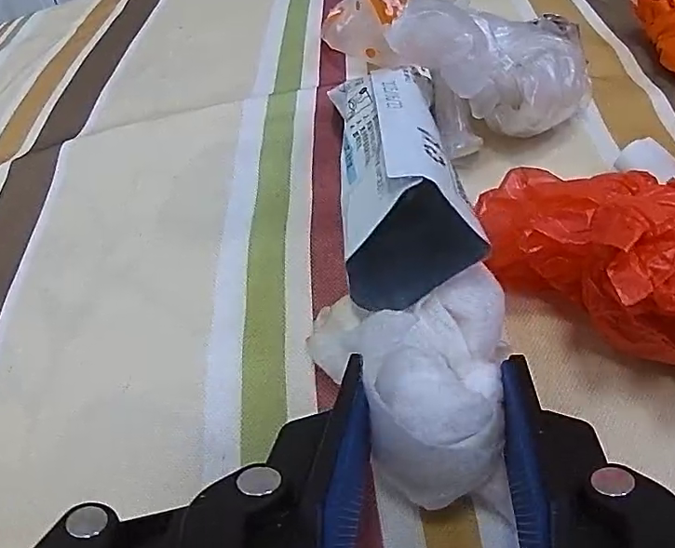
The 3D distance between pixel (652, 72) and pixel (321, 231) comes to 0.159 metres.
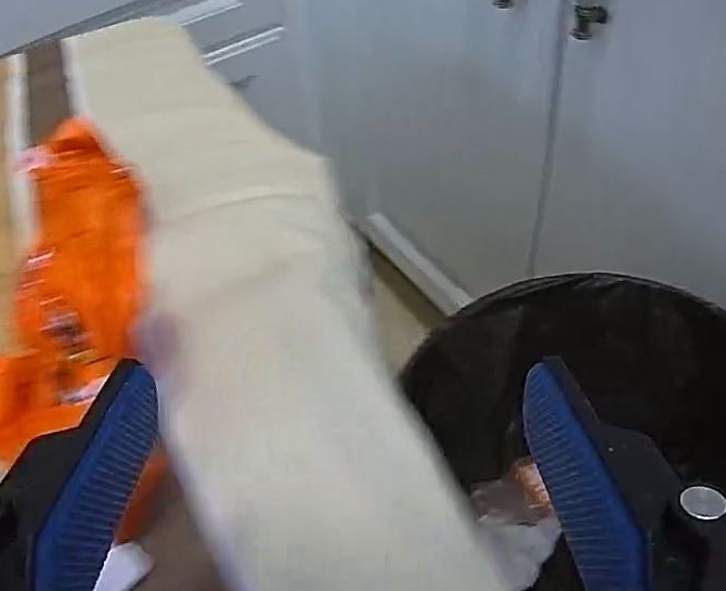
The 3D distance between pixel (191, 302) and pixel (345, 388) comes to 0.063 metres.
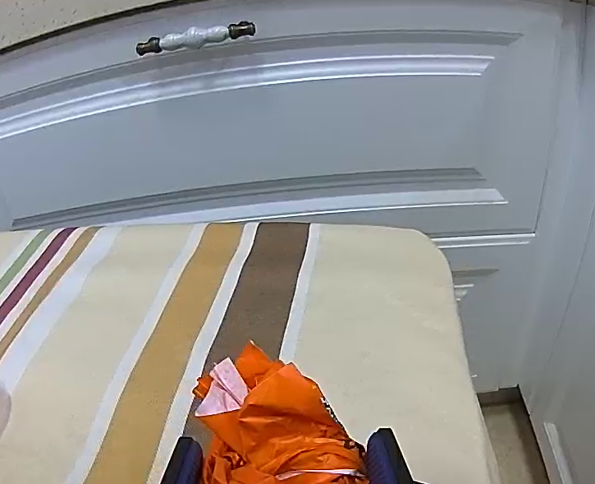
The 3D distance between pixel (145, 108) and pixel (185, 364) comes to 0.389 metres.
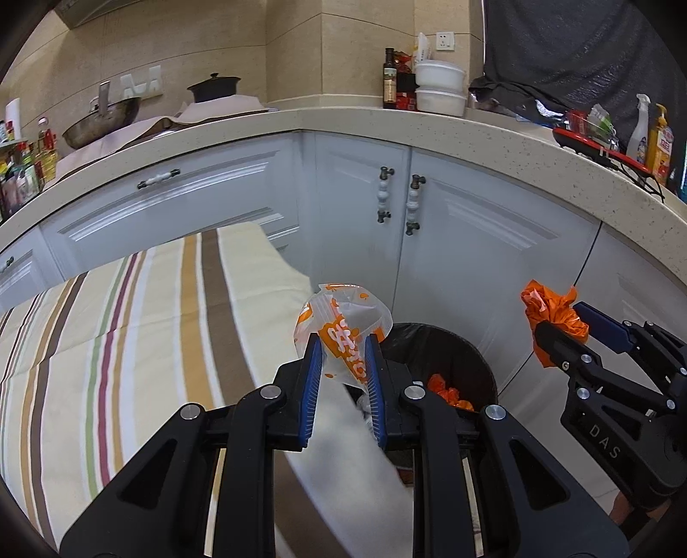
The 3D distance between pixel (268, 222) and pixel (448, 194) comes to 0.554 metres.
